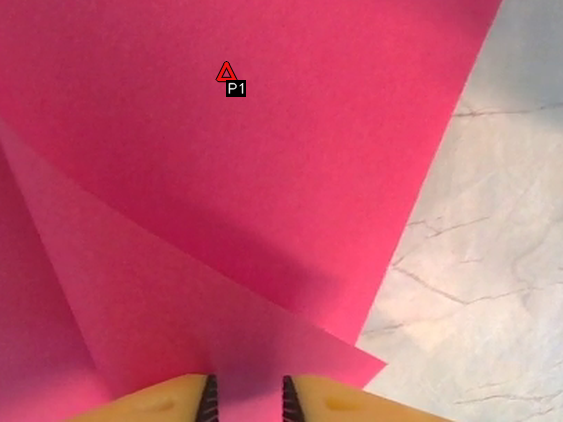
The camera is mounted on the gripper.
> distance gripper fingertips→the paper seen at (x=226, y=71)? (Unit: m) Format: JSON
{"result_m": 0.057}
